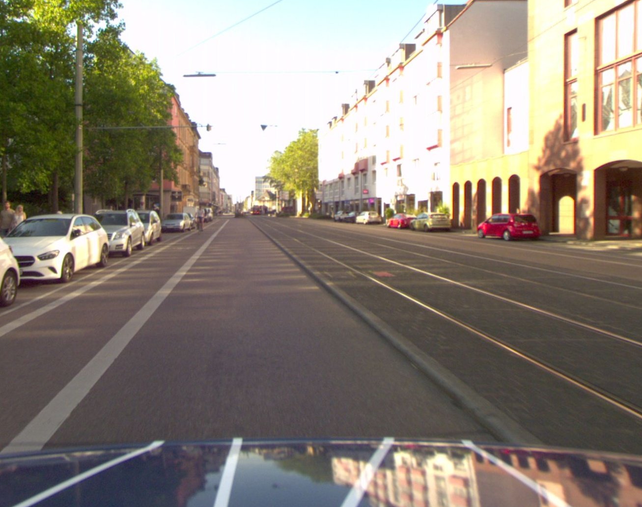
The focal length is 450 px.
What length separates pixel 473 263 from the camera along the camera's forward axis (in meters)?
20.2

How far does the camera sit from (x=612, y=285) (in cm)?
1482

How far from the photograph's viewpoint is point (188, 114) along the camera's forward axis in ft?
225

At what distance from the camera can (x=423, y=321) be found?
8847 mm

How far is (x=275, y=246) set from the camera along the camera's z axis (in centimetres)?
2772

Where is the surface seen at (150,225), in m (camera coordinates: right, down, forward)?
(-7.81, -1.23, 19.24)

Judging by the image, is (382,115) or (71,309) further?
(382,115)

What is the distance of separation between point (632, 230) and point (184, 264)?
75.8ft

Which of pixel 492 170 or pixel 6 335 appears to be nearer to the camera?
pixel 6 335

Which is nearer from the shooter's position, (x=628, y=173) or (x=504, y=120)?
(x=628, y=173)

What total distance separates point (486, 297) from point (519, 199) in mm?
20508

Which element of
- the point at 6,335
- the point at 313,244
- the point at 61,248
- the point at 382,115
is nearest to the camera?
the point at 6,335

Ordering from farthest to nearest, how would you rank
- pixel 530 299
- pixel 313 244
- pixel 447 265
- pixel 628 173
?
pixel 313 244, pixel 628 173, pixel 447 265, pixel 530 299

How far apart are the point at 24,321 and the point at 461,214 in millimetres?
33275

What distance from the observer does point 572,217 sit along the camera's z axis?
96.2 feet

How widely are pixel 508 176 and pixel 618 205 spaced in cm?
549

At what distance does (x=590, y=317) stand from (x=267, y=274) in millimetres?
8994

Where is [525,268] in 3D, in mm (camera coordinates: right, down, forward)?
(7541, 469, 19037)

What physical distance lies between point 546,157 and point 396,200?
76.0ft

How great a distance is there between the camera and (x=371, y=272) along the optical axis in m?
15.7

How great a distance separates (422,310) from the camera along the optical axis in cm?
979

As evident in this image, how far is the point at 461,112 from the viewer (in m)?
36.8

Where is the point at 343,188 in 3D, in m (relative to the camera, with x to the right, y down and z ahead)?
(2.91, -10.35, 71.70)
